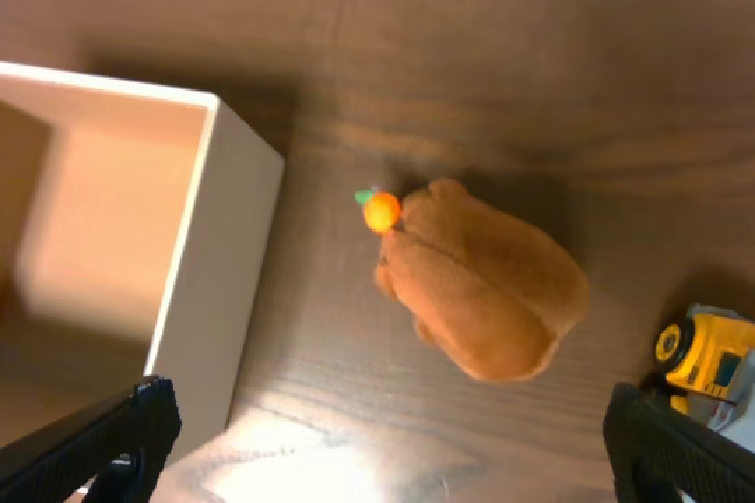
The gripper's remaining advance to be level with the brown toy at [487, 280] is 10.8 cm.
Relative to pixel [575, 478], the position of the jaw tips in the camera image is higher.
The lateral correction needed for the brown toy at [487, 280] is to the right.
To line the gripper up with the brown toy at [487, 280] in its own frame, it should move 4.5 cm right and 2.6 cm down.
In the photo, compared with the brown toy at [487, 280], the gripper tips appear lower.
